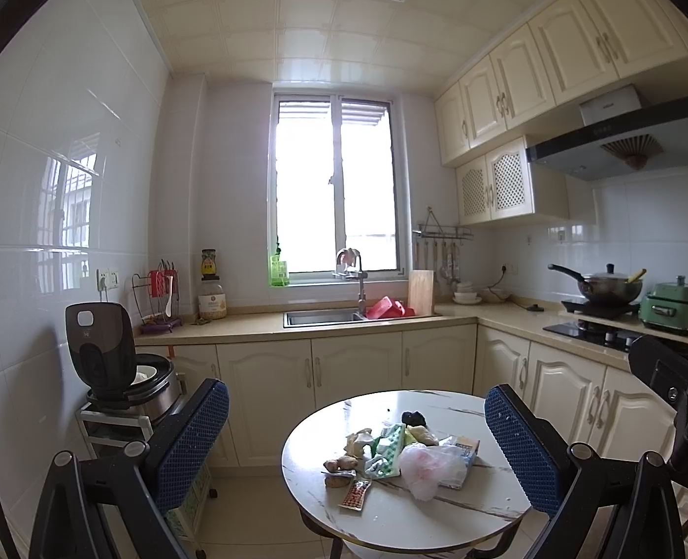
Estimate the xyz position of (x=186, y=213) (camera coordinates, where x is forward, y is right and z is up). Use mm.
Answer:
(1755, -985, 424)

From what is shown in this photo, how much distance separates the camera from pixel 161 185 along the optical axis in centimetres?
171.7

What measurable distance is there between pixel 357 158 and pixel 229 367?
5.731 ft

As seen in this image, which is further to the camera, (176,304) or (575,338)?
(176,304)

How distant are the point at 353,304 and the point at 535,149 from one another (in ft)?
4.872

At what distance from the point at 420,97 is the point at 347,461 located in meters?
2.629

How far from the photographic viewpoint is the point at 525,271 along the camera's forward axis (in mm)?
1999

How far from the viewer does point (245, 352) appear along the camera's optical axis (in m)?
1.451

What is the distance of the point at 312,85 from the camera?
7.236 feet

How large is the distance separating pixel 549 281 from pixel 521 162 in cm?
80.6

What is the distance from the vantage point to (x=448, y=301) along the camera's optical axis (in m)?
2.185

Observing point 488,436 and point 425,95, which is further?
point 425,95

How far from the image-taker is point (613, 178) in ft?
3.760

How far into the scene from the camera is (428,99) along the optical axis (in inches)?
89.56

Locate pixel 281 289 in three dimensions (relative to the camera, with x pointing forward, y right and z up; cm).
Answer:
(204.8, -41.3, -6.7)

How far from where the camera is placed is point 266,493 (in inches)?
50.61

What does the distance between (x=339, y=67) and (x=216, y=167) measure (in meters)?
1.170

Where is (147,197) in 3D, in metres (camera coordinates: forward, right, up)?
(1.639, -1.230, 0.527)

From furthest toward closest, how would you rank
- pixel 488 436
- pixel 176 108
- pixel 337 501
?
pixel 176 108 > pixel 488 436 > pixel 337 501

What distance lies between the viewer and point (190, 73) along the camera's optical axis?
5.869ft

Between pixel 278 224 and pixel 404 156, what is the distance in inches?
42.72

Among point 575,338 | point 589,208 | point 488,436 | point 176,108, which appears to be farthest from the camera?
point 176,108
